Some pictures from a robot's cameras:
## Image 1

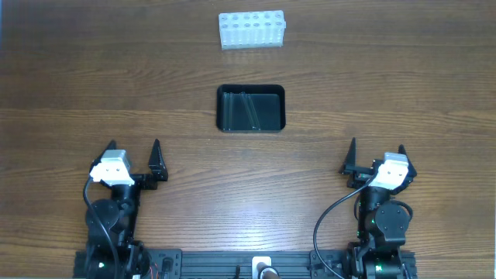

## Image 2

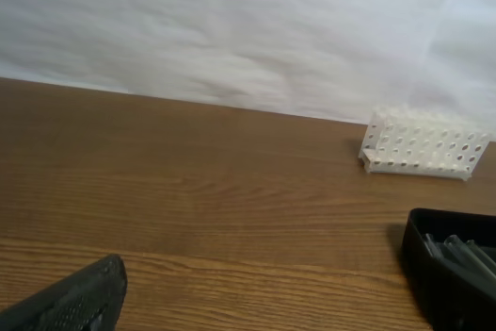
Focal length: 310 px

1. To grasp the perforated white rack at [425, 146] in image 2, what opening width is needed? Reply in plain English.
About 9.8 centimeters across.
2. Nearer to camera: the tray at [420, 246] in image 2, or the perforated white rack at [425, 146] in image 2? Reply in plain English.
The tray is nearer.
